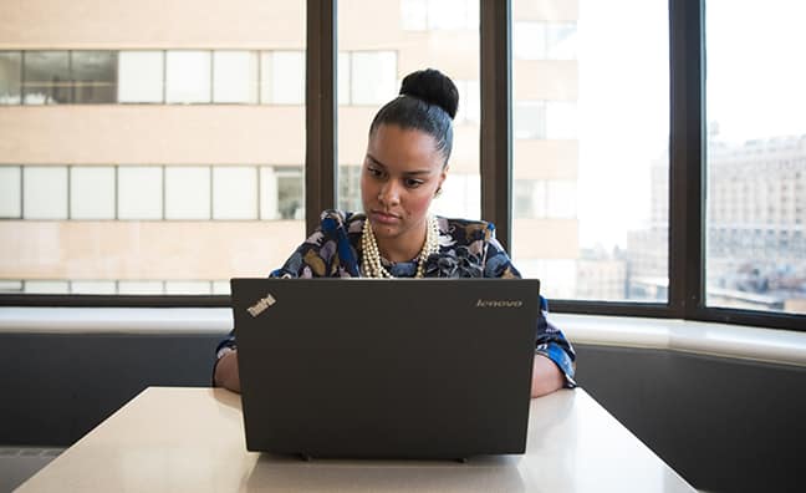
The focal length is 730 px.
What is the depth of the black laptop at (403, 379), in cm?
87.4
